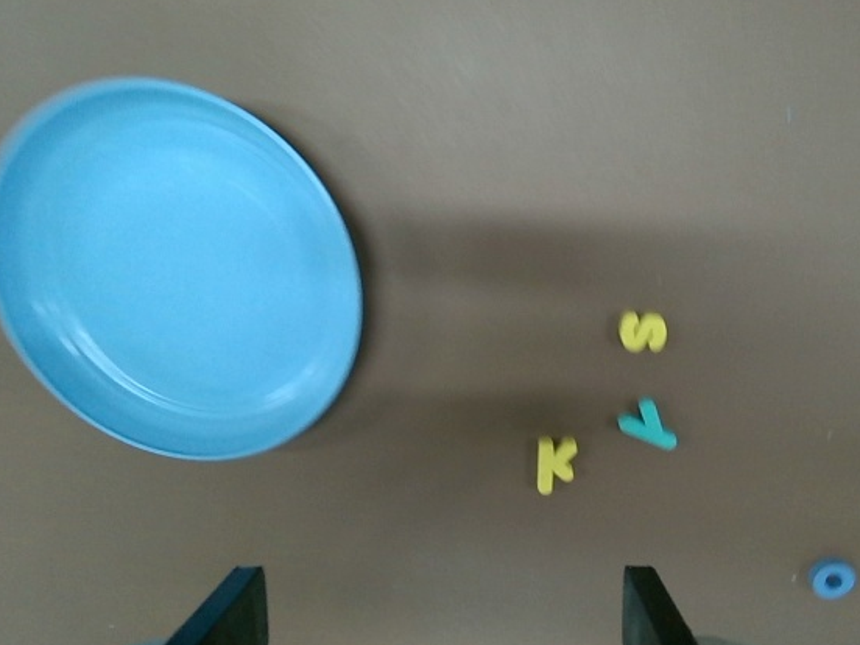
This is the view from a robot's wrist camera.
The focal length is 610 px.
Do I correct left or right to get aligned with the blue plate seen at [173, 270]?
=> Left
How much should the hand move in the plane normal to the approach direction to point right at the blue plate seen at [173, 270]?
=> Left 6.2 inches, up 3.6 inches
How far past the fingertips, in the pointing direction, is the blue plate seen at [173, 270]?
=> About 6.7 inches
